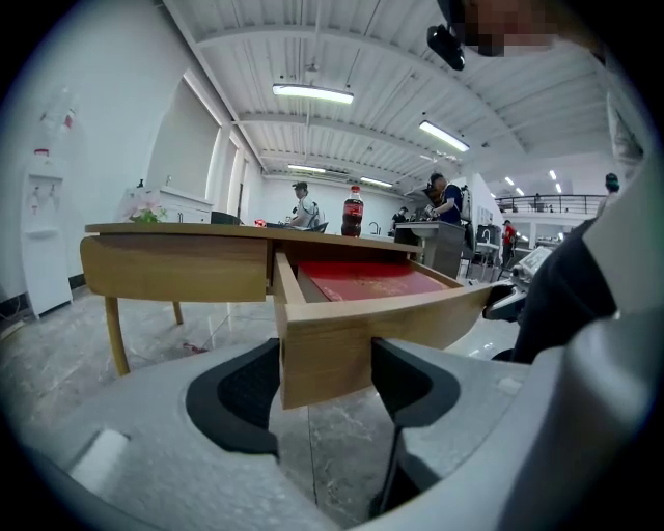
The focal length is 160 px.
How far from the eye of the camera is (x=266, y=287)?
261 millimetres

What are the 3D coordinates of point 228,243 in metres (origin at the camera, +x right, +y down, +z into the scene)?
(-0.149, -0.032, 0.213)

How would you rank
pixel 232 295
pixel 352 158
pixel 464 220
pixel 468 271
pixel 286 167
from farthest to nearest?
pixel 286 167 → pixel 352 158 → pixel 468 271 → pixel 464 220 → pixel 232 295

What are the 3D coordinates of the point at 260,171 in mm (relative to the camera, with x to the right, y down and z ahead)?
(-2380, -3305, 4875)

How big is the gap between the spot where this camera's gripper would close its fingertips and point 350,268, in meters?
0.201

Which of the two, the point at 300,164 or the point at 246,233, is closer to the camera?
the point at 246,233

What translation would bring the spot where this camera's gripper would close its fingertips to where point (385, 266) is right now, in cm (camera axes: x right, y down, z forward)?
(13.1, -4.9, 25.6)

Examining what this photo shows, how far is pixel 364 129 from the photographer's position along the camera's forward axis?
2.706m

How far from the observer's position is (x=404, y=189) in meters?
5.545

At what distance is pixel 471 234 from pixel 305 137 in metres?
4.126

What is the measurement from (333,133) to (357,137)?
0.590m

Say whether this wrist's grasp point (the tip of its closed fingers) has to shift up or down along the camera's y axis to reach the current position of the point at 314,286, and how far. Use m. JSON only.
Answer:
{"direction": "up", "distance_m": 0.024}

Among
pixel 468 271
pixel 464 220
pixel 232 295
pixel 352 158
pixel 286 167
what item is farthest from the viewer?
pixel 286 167

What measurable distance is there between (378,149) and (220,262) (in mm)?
4795

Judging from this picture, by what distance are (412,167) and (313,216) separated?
4156 millimetres

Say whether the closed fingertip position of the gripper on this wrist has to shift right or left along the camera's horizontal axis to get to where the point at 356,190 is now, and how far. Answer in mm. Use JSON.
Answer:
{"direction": "right", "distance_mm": 80}

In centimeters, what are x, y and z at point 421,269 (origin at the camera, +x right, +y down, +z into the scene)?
(23.3, 1.3, 35.4)

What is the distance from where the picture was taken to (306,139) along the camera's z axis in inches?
127.86

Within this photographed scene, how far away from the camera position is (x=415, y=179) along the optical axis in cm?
484.3

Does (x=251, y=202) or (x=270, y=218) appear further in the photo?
(x=270, y=218)

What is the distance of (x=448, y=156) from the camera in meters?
2.922

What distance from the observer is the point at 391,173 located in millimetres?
4723

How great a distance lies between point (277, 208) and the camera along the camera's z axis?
5.444m

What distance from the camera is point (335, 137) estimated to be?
3274 mm

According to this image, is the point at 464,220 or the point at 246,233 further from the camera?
the point at 464,220

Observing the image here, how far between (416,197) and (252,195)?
637.6cm

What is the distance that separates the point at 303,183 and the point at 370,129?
2.253m
